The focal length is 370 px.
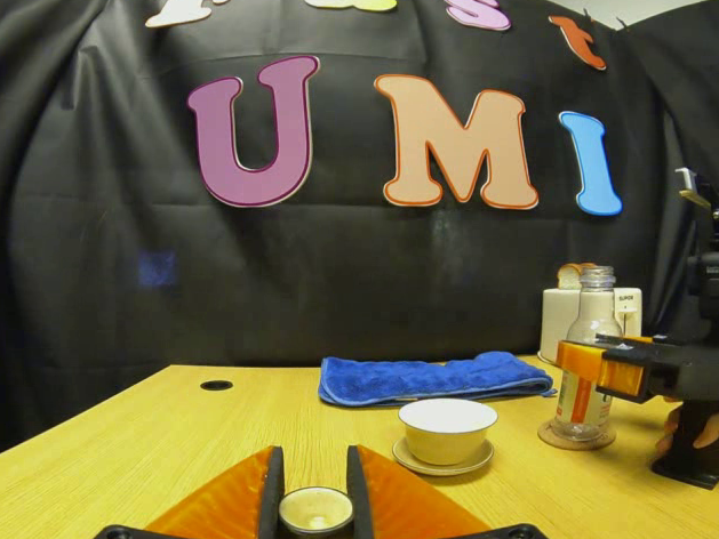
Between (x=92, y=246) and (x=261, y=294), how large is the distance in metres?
0.352

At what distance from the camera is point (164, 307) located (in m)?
0.621

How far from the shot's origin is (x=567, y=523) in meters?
0.161

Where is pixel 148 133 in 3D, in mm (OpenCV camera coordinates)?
(-418, -328, 608)

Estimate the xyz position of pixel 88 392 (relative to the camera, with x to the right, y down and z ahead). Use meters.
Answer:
(-0.515, 0.263, 0.521)

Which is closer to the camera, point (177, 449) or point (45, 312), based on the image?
point (177, 449)

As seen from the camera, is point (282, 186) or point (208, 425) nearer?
point (208, 425)

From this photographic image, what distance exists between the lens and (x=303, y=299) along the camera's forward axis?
0.654 m

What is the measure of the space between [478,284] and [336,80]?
1.763ft

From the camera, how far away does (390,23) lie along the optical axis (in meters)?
0.669

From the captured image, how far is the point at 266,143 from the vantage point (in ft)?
2.014

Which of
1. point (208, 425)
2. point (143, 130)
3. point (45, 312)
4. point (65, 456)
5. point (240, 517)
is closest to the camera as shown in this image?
point (240, 517)

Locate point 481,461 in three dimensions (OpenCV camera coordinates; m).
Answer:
(0.109, 0.180, 0.256)

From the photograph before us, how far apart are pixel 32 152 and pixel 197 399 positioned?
2.105ft

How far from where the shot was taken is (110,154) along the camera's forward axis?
581mm

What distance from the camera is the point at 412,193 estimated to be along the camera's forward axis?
654mm

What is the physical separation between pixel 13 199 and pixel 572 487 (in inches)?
36.95

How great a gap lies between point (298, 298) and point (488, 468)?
18.57 inches

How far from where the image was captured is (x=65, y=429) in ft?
0.871

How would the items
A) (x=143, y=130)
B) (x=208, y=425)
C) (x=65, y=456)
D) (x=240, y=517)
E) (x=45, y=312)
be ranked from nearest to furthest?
(x=240, y=517), (x=65, y=456), (x=208, y=425), (x=45, y=312), (x=143, y=130)

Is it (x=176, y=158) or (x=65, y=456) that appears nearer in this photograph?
(x=65, y=456)

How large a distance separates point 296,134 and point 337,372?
436 mm

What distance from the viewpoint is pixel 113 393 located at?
1.820 feet
